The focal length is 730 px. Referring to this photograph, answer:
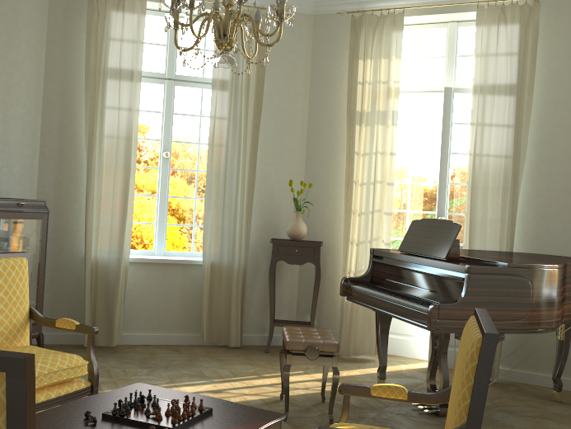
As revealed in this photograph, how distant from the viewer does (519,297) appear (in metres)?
4.81

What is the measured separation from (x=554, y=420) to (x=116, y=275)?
395 centimetres

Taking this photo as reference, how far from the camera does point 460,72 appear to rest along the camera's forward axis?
7312 millimetres

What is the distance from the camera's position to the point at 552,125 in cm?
662

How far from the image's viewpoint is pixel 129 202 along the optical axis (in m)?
7.00

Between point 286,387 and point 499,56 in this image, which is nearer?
point 286,387

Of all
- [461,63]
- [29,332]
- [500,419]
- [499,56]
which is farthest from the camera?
[461,63]

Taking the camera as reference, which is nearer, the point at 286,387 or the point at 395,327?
the point at 286,387

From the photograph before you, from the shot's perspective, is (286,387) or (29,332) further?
(286,387)

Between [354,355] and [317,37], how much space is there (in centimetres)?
329

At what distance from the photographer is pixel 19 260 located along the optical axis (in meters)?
4.34

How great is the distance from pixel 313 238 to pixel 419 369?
1692mm

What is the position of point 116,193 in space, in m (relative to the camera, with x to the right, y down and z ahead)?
(-1.61, -0.20, 6.90)

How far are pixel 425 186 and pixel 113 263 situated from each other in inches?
126

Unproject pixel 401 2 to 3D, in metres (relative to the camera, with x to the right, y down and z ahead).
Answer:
(1.15, -2.09, 7.22)

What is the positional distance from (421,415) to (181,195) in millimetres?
3480

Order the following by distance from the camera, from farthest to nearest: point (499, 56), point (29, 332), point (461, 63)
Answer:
point (461, 63), point (499, 56), point (29, 332)

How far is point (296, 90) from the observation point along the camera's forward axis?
7.66 m

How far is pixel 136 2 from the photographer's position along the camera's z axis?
697 centimetres

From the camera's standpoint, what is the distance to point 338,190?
7543 mm

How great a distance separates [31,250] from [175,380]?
166cm

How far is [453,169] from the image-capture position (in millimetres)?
7075

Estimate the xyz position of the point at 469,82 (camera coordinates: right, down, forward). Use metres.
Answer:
(1.82, -1.30, 7.27)
